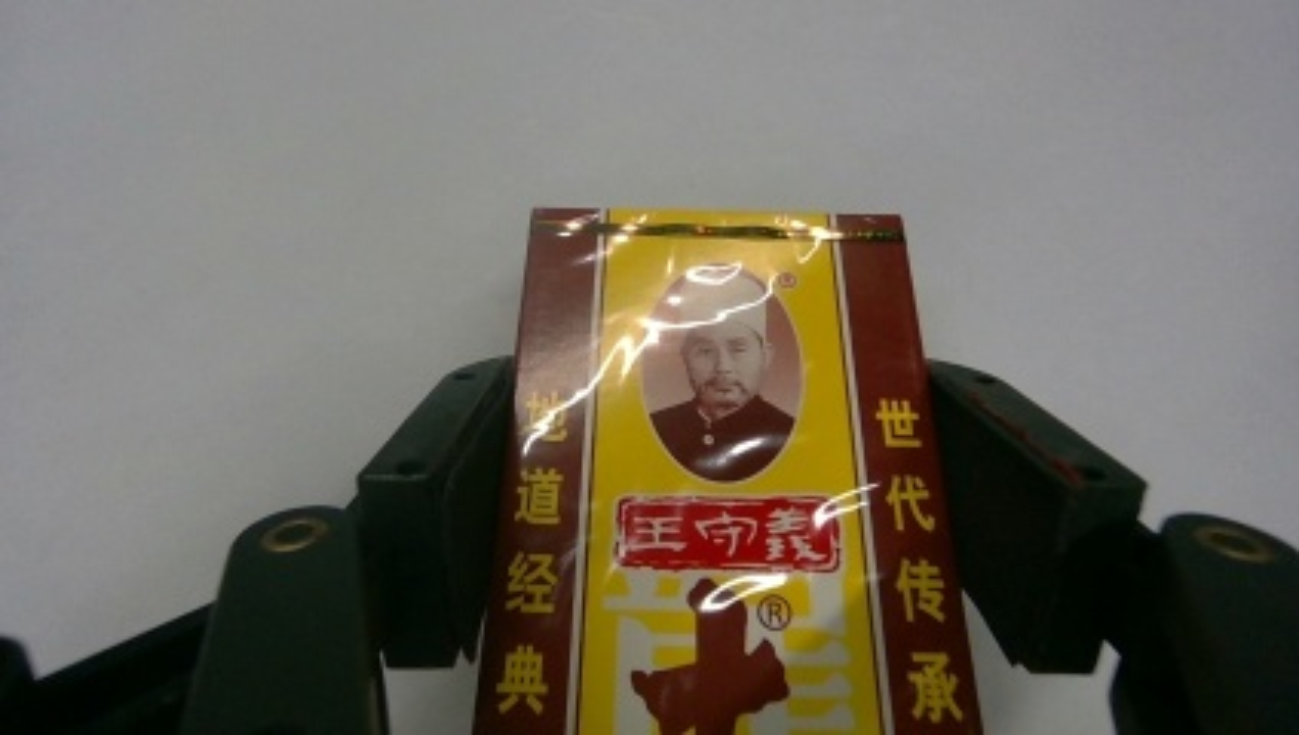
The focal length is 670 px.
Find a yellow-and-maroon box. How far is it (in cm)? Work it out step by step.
Location: (727, 589)
Edges: (507, 471), (939, 471)
Apparent size = 939 - 507 = 432 px
Real size ~ 5.1 cm
Distance = focal length * real size / apparent size = 670 * 5.1 / 432 = 7.9 cm
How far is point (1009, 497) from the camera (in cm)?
7.1
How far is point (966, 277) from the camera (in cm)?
12.8
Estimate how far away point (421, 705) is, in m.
0.091
